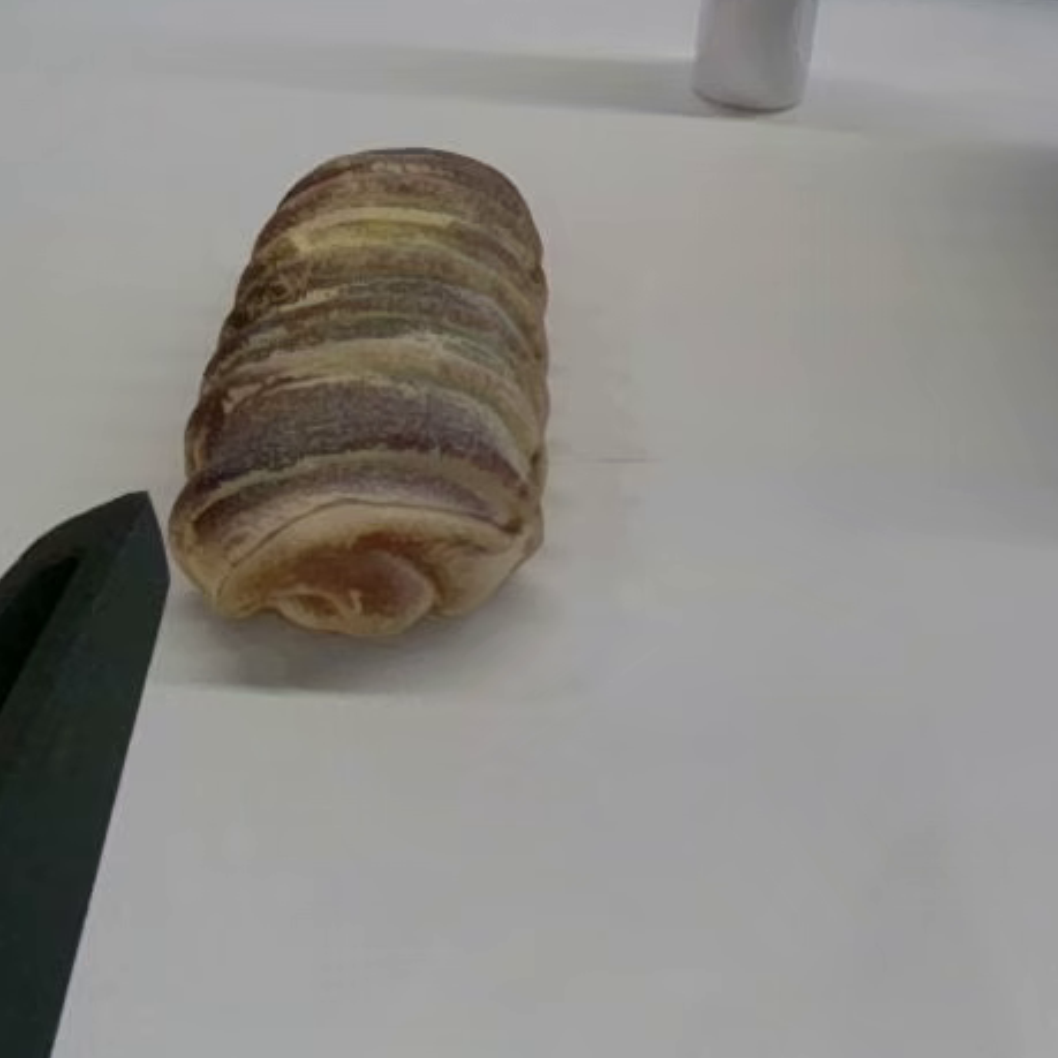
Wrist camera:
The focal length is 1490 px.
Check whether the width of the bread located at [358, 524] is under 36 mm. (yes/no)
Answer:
no
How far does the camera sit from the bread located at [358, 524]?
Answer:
The estimated depth of the bread located at [358, 524] from the camera is 259 mm.
